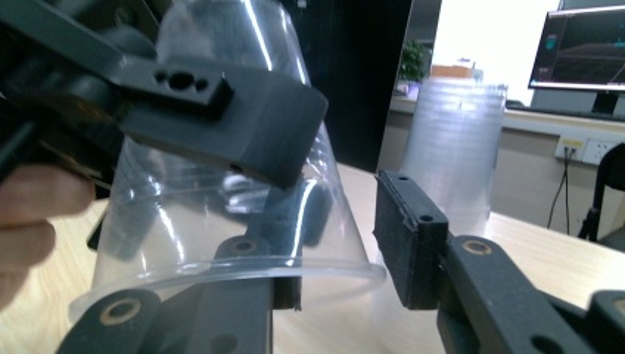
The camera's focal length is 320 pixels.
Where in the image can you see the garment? garment not visible
Find a monitor. Give the pixel, then the depth in feet. (582, 50), 4.6 feet
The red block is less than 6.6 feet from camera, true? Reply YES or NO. no red block visible
Tell me how far it is between the point at (397, 142) and the point at (330, 62). (in feet) Digits only. 2.4
